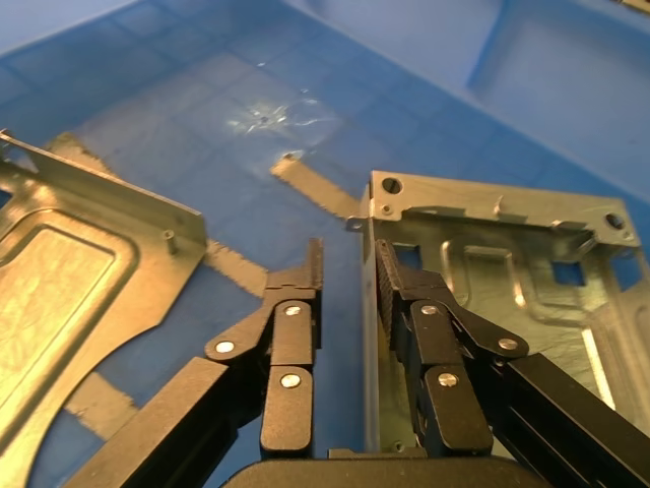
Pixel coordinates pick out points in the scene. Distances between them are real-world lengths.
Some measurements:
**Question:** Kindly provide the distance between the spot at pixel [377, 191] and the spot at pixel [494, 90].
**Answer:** Roughly 5.2 inches.

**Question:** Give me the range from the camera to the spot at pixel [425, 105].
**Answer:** Roughly 10.2 inches.

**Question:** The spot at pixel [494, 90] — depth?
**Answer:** Roughly 9.9 inches.

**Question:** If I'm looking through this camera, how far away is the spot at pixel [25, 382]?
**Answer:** Roughly 5.7 inches.

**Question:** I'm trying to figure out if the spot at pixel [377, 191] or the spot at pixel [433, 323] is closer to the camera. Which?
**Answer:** The spot at pixel [433, 323].

